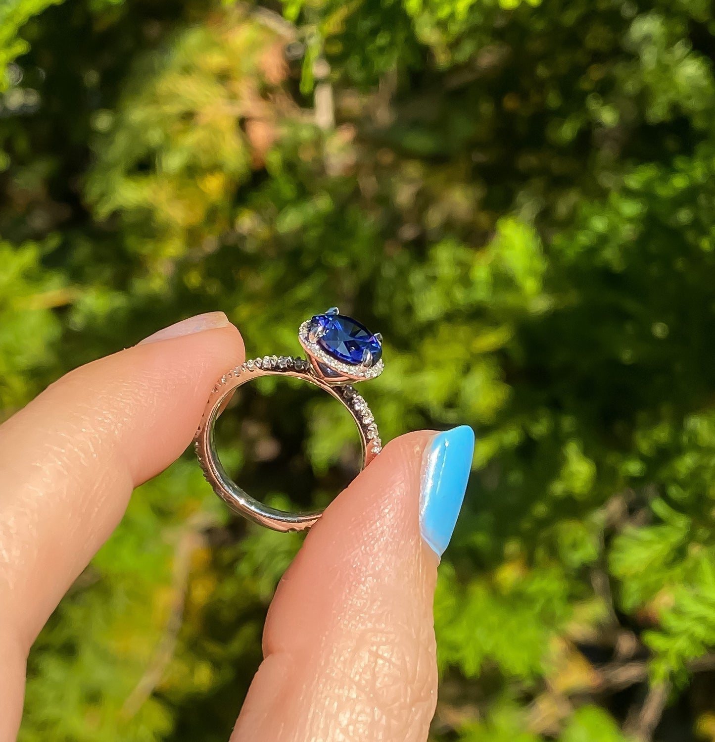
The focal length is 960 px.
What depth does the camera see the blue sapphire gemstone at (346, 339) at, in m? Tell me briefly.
Around 0.104 m.
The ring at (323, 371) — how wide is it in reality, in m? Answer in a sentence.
I'd estimate 0.018 m.
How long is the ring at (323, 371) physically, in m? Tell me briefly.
0.025 m or so.
